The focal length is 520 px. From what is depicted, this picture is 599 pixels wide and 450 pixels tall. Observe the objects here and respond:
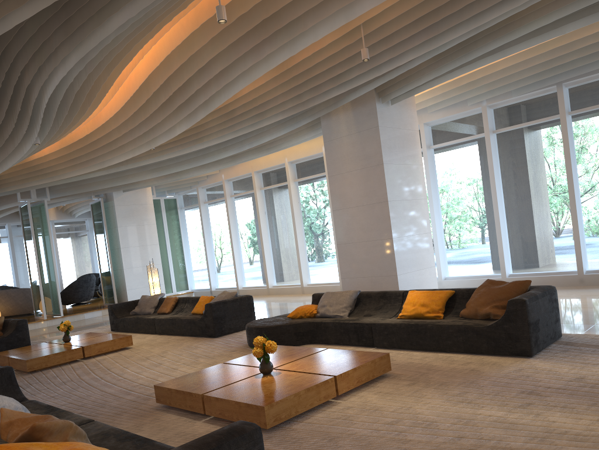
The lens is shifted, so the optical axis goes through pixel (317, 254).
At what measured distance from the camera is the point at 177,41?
623 cm

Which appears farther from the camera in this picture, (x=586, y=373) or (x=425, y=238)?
(x=425, y=238)

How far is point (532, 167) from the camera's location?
378 inches

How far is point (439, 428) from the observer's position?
11.6 ft

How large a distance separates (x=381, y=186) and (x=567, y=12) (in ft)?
12.3

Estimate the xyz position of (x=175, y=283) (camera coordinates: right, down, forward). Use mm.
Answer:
(-4642, 926, 16994)

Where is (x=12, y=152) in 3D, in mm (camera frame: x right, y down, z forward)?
(-5635, -1889, 9588)

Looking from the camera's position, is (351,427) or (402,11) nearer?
(351,427)

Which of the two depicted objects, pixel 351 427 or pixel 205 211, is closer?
pixel 351 427

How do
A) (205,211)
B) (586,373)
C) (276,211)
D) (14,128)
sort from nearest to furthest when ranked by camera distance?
(586,373)
(14,128)
(276,211)
(205,211)

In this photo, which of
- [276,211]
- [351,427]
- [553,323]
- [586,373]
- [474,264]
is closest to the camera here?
[351,427]

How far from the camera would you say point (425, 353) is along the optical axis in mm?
5682

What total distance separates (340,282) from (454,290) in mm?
6662

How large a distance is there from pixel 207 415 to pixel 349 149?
5.82 metres

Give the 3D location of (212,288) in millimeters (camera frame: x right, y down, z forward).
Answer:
(-3360, 1068, 16534)

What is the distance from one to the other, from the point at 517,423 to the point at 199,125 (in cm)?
831

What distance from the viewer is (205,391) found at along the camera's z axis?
4461 millimetres

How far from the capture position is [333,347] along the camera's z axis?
6.59m

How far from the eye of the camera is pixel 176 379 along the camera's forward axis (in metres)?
5.02

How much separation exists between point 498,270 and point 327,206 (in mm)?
4638

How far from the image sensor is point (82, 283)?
1762 centimetres

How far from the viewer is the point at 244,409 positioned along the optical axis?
399 cm

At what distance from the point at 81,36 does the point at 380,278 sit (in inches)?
226
